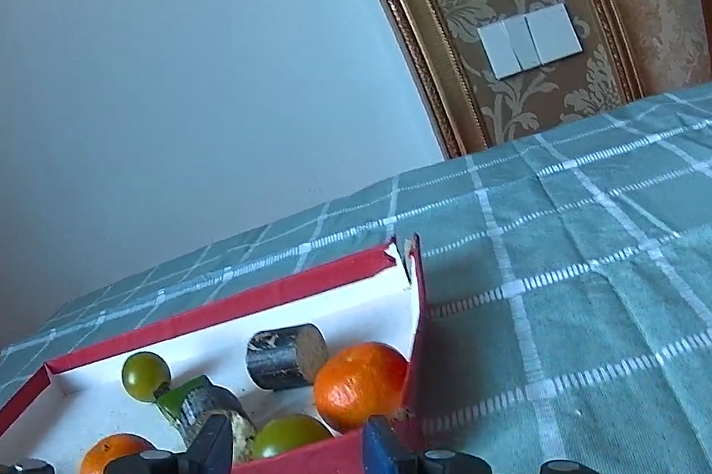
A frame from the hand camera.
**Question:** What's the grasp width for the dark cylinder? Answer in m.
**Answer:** approximately 0.046 m

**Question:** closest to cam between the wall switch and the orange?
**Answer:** the orange

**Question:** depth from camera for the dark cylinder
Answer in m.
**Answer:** approximately 0.298 m

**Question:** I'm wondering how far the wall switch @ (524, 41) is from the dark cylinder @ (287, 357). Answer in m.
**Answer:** approximately 0.771 m

